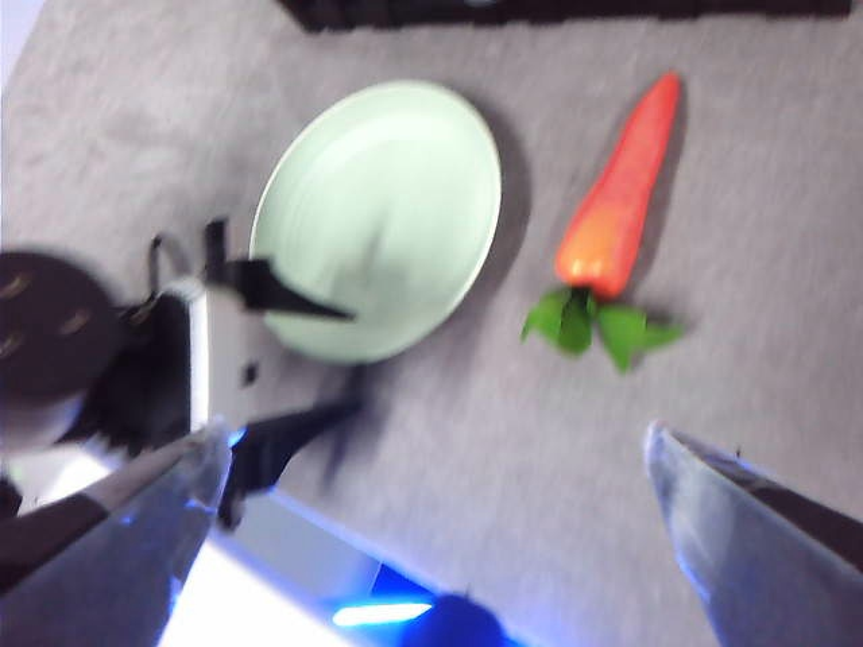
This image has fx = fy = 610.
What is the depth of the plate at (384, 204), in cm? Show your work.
Actual size ≈ 20.4 cm
Edges: (309, 356), (443, 88)
Size in pixels = sqrt((443 - 309)^2 + (356 - 88)^2) = 300 px
Distance from the camera = focal length * actual size / size in pixels = 610 * 20.4 / 300 = 41.5 cm
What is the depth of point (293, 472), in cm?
41.9
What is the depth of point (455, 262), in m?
0.40
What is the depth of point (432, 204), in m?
0.42
